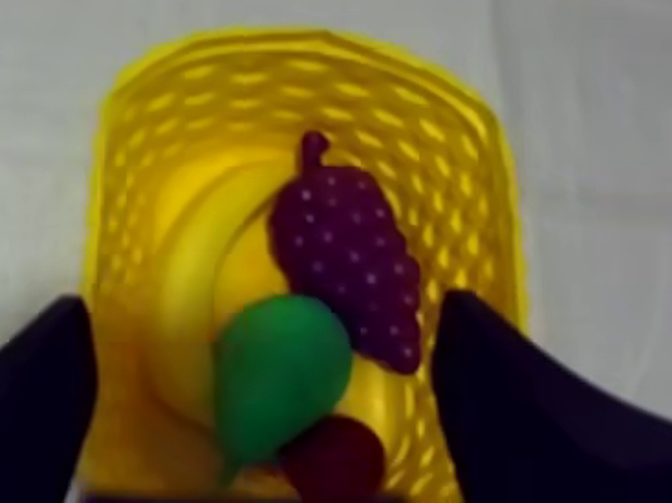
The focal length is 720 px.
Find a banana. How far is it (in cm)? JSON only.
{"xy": [187, 273], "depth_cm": 34.8}
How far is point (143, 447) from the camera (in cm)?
31.2
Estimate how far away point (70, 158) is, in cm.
37.5
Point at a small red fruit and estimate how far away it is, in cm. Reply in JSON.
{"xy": [332, 454], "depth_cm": 29.8}
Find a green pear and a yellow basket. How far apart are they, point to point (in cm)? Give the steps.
Green pear: at (281, 366), depth: about 29.6 cm
Yellow basket: at (205, 63), depth: about 30.1 cm
Offset across the image: about 13.4 cm
Depth offset = 30.1 - 29.6 = 0.5 cm
Straight-line distance = sqrt(offset across the image^2 + depth offset^2) = sqrt(13.4^2 + 0.5^2) = 13.4 cm
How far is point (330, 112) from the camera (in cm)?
34.8
